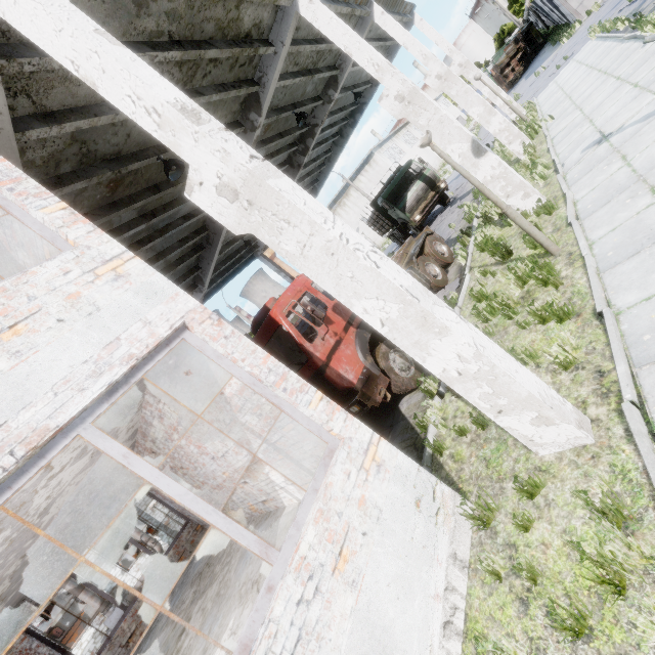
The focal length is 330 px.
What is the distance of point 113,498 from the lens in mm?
10453

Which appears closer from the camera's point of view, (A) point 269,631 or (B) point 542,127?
(A) point 269,631

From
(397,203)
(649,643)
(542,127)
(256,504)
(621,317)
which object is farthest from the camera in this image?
(397,203)

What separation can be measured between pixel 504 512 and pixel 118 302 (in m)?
4.72

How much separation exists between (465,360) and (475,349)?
0.19m

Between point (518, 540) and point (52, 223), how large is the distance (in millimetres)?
5786

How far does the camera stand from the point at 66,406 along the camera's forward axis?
2.65m

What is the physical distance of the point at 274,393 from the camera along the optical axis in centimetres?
372

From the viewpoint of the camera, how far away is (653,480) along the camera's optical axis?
2.59 meters

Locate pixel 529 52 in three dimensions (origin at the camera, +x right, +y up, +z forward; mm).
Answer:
(21216, 28843, 34375)

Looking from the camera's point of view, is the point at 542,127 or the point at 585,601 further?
the point at 542,127

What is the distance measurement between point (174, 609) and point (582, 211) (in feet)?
42.5

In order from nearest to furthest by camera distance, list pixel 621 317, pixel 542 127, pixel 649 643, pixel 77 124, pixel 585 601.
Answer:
pixel 649 643, pixel 585 601, pixel 621 317, pixel 77 124, pixel 542 127

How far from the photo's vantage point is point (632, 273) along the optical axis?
14.2 ft

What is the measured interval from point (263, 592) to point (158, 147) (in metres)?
8.80

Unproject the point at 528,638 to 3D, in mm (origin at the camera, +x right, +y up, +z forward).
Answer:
(1684, -2601, 2742)

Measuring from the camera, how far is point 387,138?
135ft

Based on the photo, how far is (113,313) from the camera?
3.21m

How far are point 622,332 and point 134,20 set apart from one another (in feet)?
27.3

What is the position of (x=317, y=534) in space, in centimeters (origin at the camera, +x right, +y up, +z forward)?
(-9, -193, 305)

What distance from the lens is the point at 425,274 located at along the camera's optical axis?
10.2 m

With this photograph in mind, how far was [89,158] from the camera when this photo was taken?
637 cm
